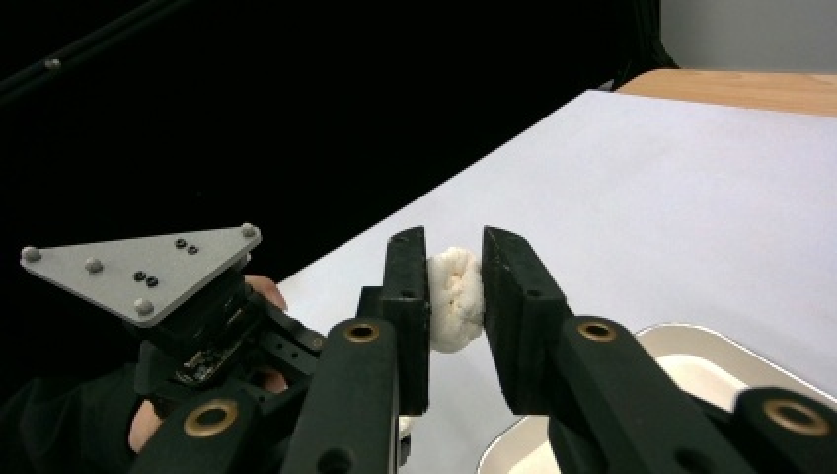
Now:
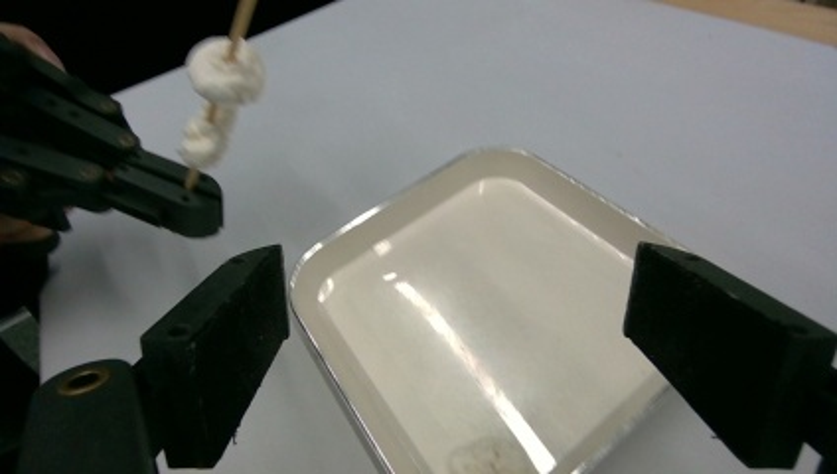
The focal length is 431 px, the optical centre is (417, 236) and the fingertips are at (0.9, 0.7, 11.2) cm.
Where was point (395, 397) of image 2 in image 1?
out of view
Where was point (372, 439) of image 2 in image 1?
out of view
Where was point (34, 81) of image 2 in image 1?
[269, 328]
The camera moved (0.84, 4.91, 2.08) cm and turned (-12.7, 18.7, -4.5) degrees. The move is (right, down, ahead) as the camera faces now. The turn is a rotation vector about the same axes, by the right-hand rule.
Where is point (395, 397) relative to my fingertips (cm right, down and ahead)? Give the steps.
Same point in image 1: out of view, so can't triangulate
Depth ≈ 17.7 cm
Right of the camera = (x - centre x) · depth / focal length = (395 - 417) · 17.7 / 431 = -0.9 cm
Down from the camera = (y - centre y) · depth / focal length = (397 - 236) · 17.7 / 431 = 6.6 cm
From the fingertips = (right, down, depth) - fingertips = (-0.9, 6.6, 17.7) - (0.9, 0.7, 11.2) = (-1.8, 5.9, 6.5) cm
Between the fingers? no
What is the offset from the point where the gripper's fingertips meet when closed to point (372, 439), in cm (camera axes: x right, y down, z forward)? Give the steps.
Same point in image 1: out of view, so can't triangulate
Depth ≈ 15.0 cm
Right of the camera = (x - centre x) · depth / focal length = (372 - 417) · 15.0 / 431 = -1.6 cm
Down from the camera = (y - centre y) · depth / focal length = (439 - 236) · 15.0 / 431 = 7.1 cm
From the fingertips = (right, down, depth) - fingertips = (-1.6, 7.1, 15.0) - (0.9, 0.7, 11.2) = (-2.5, 6.4, 3.8) cm
Between the fingers? no
